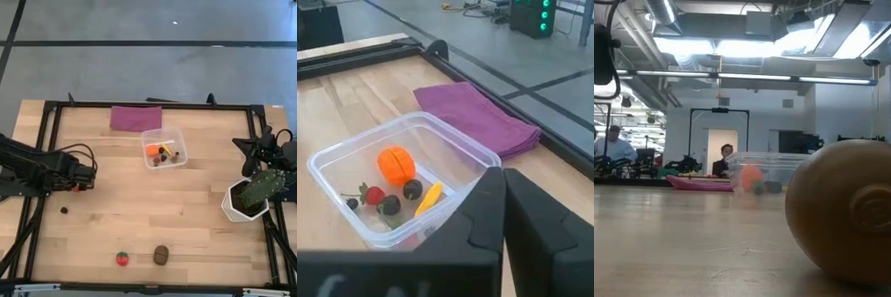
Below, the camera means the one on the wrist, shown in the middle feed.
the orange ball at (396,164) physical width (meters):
0.043
